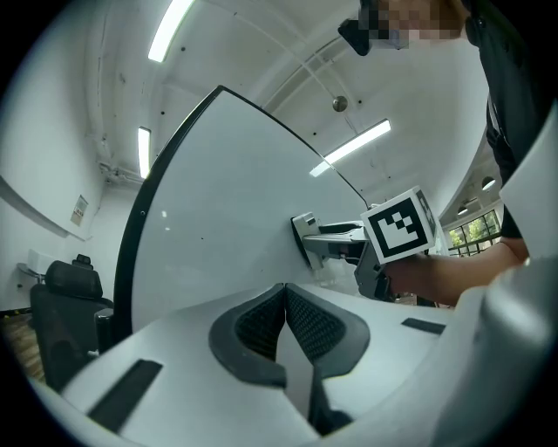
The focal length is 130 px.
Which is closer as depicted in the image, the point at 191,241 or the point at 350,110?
the point at 191,241

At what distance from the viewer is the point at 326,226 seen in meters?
0.273

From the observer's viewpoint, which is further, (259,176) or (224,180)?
(259,176)

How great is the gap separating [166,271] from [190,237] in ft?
0.165

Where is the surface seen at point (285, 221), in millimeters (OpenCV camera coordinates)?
(8, -3, 276)

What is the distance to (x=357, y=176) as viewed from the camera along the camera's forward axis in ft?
11.836

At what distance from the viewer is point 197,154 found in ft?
0.626

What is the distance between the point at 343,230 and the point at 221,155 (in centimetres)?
28.4

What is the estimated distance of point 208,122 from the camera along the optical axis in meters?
0.228

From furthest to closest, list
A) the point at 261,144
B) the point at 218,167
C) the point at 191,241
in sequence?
the point at 261,144
the point at 218,167
the point at 191,241

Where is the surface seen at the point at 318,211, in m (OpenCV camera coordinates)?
(0.112, -0.033, 0.389)

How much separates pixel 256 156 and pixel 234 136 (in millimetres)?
71

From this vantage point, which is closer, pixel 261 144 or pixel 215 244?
pixel 215 244

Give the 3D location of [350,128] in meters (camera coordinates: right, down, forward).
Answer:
(1.447, -1.990, 2.261)

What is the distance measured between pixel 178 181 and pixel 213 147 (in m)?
0.104

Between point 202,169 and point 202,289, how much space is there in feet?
0.589

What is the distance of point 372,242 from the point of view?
0.432ft

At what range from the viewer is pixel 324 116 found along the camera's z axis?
2.081 meters

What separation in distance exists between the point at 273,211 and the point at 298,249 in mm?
95

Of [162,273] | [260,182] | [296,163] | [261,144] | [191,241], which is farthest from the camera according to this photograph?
[296,163]

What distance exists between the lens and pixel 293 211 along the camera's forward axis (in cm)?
30.5

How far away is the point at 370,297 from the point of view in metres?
0.161

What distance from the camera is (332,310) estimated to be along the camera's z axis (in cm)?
6.4
